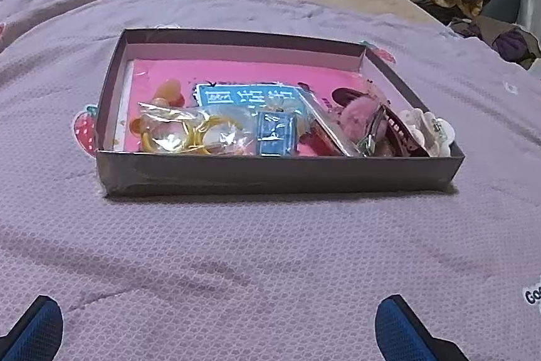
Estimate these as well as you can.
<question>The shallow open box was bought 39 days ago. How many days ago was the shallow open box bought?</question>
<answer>The shallow open box was bought 39 days ago.</answer>
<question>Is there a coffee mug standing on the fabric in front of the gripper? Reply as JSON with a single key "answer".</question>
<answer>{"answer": "no"}</answer>
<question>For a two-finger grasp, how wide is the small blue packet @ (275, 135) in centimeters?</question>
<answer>~3.1 centimetres</answer>
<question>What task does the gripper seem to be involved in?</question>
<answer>Probably picking or sorting small items</answer>
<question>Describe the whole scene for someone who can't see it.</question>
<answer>A shallow open box holding assorted small items, some in clear plastic wrapping, sits on a pale purple, textured cloth. The items include something fluffy and pink, yellowish rings and blue pieces. Two dark gripper fingertips show at the bottom of the view.</answer>
